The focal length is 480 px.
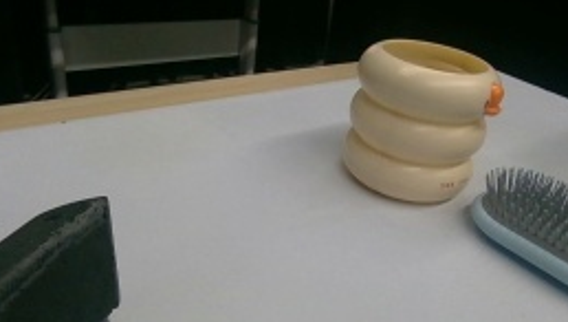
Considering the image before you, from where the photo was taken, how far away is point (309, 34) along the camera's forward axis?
2.540 m

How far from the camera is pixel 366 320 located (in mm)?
248

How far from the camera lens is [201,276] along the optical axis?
0.264 meters

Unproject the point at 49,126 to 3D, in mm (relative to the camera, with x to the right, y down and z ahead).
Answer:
(-187, -27, 392)

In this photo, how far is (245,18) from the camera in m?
1.927

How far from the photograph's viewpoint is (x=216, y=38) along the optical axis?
191.7 centimetres

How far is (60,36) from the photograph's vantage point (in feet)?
5.050

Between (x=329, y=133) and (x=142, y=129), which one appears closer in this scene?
(x=142, y=129)

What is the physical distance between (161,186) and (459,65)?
0.786ft

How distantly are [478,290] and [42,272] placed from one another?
0.887 ft

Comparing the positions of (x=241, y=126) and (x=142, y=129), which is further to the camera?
(x=241, y=126)

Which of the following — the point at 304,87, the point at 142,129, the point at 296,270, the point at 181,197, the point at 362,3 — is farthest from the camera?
the point at 362,3

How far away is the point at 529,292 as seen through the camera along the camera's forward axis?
0.929ft

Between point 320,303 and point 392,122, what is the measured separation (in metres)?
0.138

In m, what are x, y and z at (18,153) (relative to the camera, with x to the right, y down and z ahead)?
(-0.190, -0.005, 0.351)

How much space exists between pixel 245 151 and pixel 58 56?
1.367m

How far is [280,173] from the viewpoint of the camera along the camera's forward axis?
1.225 feet
